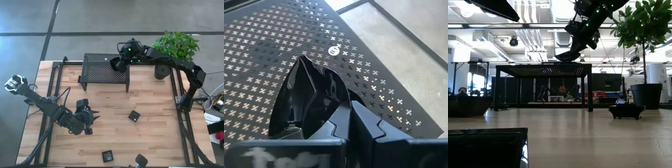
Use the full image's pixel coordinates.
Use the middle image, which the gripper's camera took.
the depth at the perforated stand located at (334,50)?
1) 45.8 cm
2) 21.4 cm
2)
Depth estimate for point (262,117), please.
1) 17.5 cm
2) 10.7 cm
1)
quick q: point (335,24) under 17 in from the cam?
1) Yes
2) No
1)
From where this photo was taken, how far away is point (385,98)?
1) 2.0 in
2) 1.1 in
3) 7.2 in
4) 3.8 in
3)
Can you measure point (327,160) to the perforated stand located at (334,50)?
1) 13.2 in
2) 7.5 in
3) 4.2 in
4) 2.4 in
2)
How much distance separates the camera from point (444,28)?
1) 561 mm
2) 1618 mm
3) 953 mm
2)
